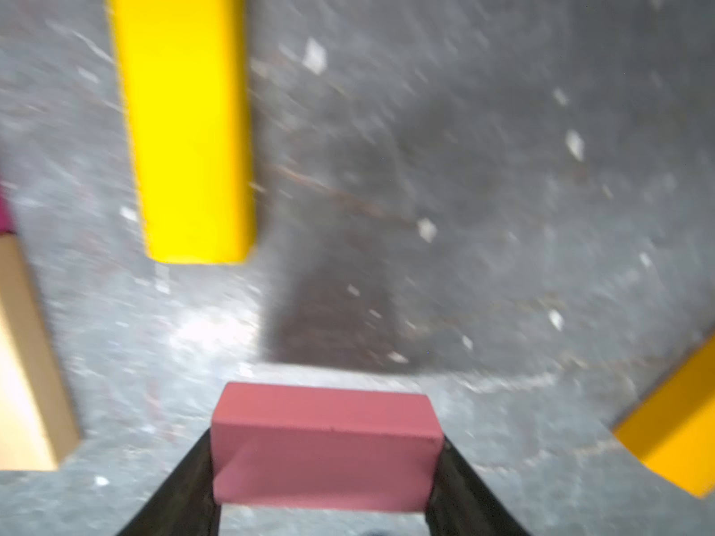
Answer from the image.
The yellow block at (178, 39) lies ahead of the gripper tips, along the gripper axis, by 31 millimeters.
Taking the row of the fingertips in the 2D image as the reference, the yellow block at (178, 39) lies above it.
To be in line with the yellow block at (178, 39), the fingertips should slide 40 millimeters to the left.
